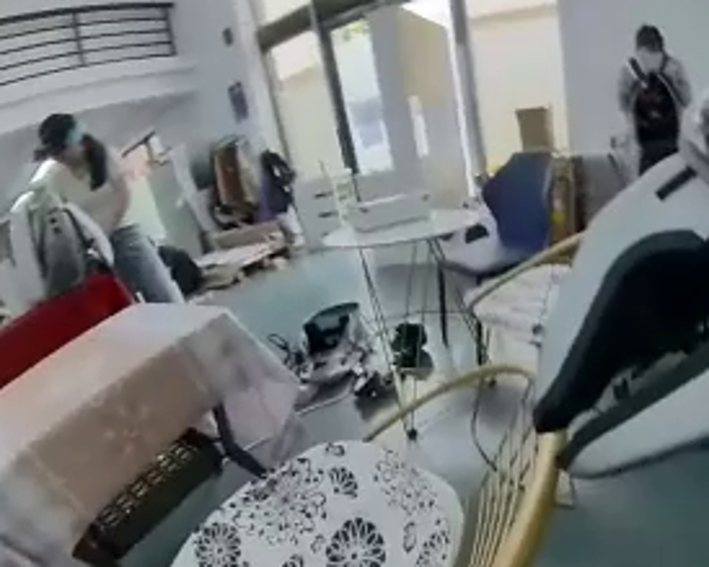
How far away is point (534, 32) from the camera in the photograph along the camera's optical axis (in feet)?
10.567

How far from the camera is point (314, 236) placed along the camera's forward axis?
491.7 centimetres

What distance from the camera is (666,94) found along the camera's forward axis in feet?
6.061

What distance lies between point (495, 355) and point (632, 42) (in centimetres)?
276.6

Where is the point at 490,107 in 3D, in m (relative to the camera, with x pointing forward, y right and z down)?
(3.716, 1.220, -1.788)

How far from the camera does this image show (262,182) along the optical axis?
5078mm

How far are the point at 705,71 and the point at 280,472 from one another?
3.596 metres

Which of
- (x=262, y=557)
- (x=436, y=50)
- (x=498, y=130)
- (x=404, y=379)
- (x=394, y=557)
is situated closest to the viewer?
(x=394, y=557)

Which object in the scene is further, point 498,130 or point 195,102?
point 195,102

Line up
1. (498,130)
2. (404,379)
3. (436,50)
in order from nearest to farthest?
(404,379) → (436,50) → (498,130)

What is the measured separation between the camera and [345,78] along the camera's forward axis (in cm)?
450.6

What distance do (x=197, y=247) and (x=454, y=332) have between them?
176.84 inches

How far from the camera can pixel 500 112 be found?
12.041ft

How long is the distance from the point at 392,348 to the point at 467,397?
473 mm

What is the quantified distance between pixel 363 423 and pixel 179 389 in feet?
2.722

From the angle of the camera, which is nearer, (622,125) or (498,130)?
(622,125)

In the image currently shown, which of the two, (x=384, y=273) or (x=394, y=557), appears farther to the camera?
(x=384, y=273)

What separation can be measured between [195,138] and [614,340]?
620.5 cm

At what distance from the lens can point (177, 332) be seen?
32.22 inches

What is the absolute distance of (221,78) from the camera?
5090 millimetres

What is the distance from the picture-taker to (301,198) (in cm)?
486.4

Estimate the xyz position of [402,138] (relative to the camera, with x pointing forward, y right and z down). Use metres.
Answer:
(3.141, 0.332, -1.144)

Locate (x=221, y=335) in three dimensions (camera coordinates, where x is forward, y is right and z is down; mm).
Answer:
(835, -276, 98)
